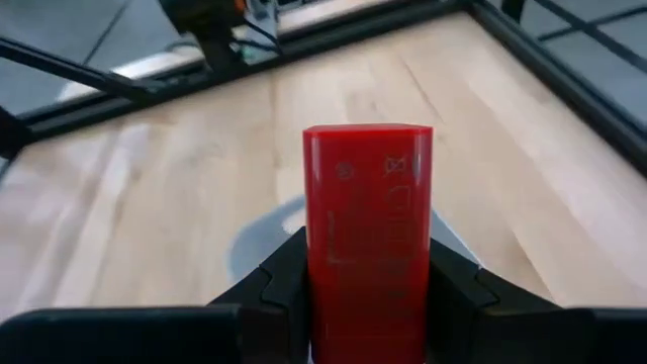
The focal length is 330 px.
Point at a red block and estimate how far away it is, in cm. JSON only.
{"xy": [367, 160], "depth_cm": 6.5}
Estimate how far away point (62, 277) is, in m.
0.337
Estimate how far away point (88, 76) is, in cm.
47.0
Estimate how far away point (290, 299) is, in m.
0.062
